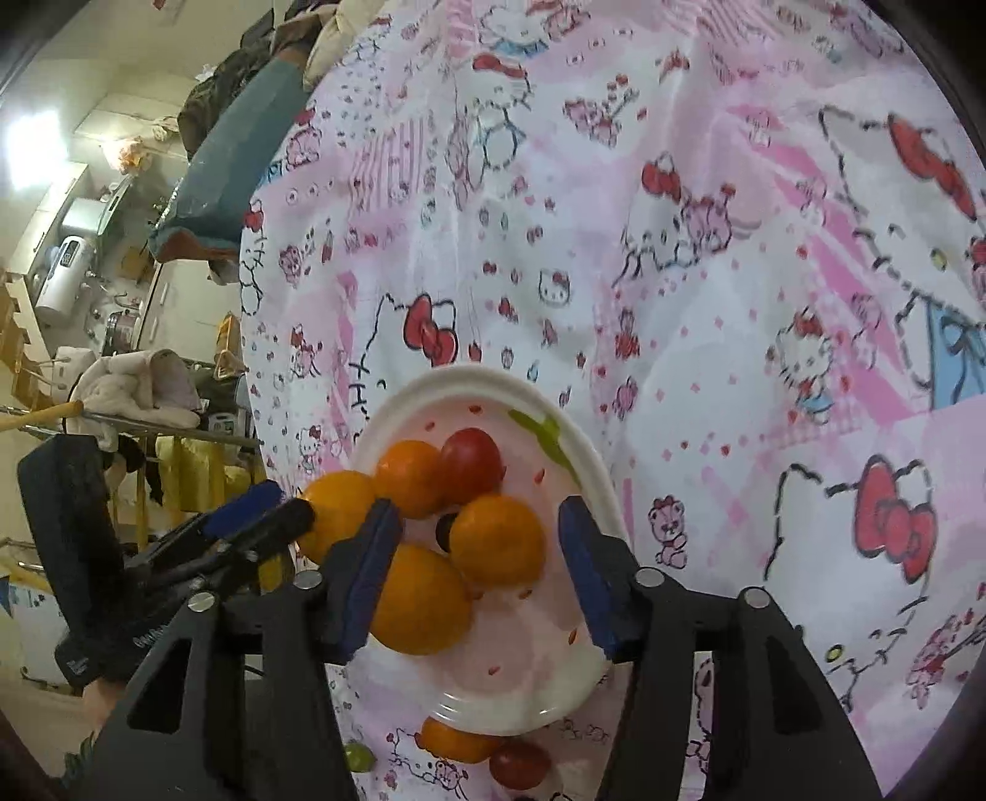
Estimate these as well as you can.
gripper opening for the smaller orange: 4 cm.
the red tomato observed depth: 18 cm.
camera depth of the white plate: 14 cm.
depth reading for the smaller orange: 16 cm.
